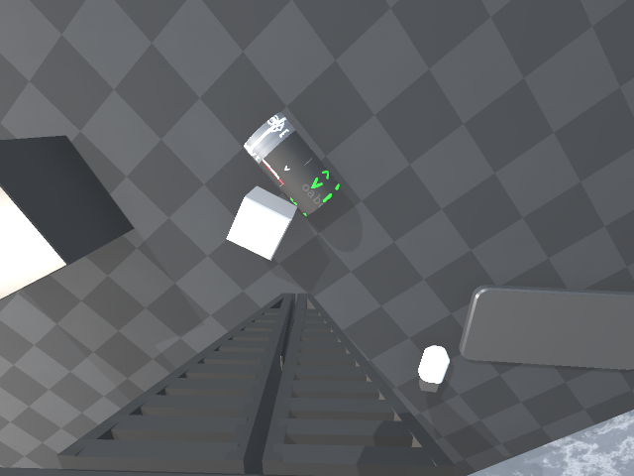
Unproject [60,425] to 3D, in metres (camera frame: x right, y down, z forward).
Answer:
(-0.292, 0.214, 0.346)

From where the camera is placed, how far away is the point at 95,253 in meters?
0.259

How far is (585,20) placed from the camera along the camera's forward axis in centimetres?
18.0

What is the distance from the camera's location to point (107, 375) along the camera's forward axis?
1.024 feet

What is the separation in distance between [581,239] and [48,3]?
401 millimetres

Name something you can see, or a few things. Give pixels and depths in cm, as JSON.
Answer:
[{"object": "phone", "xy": [550, 326], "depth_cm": 25.0}, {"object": "plug", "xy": [433, 368], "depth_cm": 26.2}, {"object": "box", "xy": [50, 210], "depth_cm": 18.9}, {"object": "battery", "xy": [292, 164], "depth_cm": 18.9}, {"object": "cube", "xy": [262, 222], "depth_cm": 20.3}]

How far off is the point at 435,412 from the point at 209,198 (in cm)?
29.5

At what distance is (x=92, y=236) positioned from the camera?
209 mm

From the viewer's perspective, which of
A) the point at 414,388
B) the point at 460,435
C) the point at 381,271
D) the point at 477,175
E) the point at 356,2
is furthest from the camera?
the point at 460,435

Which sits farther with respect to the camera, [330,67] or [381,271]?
[381,271]

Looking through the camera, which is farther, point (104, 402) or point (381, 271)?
point (104, 402)

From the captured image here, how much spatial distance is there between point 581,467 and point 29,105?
2448 millimetres

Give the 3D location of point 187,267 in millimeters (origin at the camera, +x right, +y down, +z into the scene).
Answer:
(-110, 25, 259)

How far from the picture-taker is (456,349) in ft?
0.899

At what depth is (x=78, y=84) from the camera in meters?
0.210

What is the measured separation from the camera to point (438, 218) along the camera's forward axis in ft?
0.755

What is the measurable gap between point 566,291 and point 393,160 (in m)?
0.174

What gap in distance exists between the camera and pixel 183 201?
237mm
